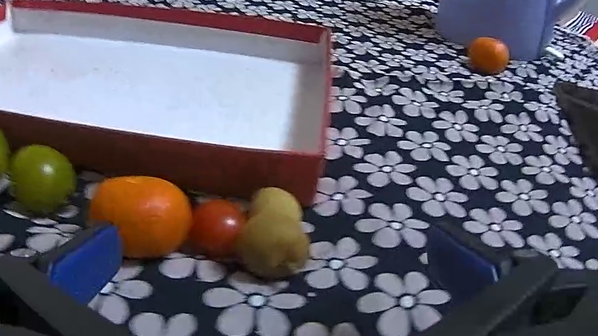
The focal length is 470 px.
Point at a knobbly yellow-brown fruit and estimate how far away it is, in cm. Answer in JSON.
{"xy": [273, 231], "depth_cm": 18.4}
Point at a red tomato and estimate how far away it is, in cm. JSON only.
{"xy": [217, 224], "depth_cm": 19.7}
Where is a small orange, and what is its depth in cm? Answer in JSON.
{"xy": [489, 54], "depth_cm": 43.4}
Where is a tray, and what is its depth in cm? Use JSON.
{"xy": [100, 148], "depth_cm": 23.2}
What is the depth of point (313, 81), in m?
0.367
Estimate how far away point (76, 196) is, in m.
0.224
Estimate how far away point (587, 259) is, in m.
0.200
